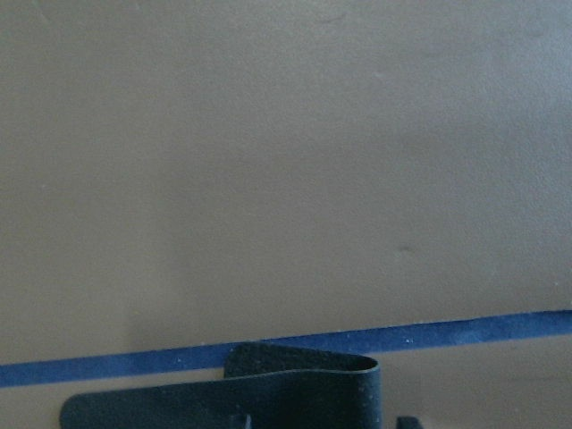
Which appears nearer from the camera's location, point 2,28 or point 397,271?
point 397,271

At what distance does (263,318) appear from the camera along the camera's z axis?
0.571 ft

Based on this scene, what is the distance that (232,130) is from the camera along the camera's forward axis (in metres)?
0.178

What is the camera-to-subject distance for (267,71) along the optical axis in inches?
6.98

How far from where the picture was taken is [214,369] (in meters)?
0.175

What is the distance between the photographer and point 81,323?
0.182 meters

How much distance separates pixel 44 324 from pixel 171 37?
0.140 m

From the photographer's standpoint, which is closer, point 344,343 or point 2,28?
point 344,343

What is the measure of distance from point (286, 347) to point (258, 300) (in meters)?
0.022

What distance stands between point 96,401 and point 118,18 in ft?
0.550

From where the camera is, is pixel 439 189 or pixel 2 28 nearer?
pixel 439 189

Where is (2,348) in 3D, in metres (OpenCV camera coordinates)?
(-0.128, 0.061, 0.185)

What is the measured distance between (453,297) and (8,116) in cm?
21.1

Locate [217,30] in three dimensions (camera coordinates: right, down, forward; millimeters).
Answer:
(-30, -80, 180)

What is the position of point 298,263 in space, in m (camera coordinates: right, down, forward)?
(0.005, 0.021, 0.173)

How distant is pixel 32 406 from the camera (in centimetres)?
18.3

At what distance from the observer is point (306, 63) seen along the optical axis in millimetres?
176

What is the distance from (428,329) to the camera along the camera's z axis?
16.7cm

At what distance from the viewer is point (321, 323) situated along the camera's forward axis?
0.172m

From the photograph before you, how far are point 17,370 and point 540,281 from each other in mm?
226

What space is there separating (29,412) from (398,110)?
208 mm
